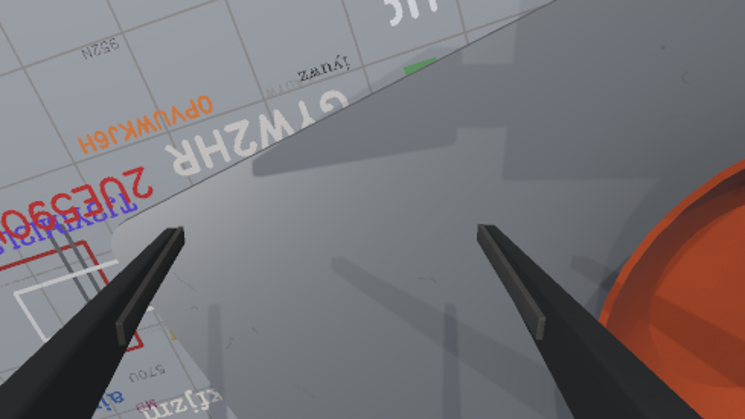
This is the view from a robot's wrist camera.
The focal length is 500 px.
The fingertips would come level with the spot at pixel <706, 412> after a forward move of 3.2 centimeters.
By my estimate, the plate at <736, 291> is 18.6 centimeters from the camera.
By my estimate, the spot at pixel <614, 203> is 17.7 centimeters from the camera.
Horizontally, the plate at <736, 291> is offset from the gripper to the right.
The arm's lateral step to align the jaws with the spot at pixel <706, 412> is 14.6 centimeters to the right.
